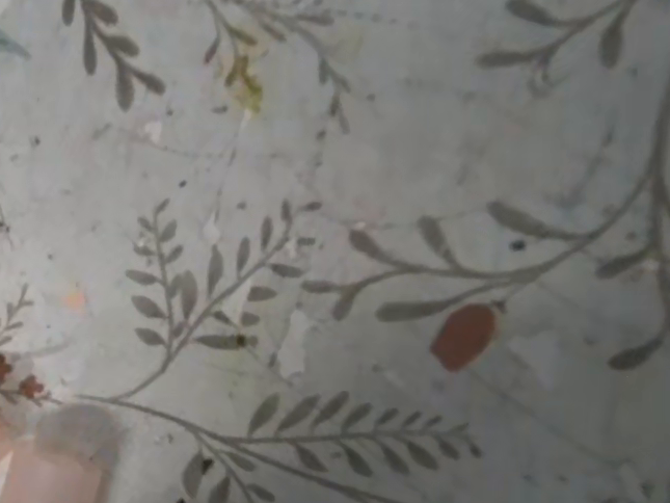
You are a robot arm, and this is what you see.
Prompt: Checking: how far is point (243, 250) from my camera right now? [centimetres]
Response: 12.1 centimetres.

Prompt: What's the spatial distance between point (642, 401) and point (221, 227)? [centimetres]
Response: 6.8 centimetres.

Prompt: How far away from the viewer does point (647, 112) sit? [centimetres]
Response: 13.2 centimetres.

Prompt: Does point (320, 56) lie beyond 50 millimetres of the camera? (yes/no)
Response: Yes.

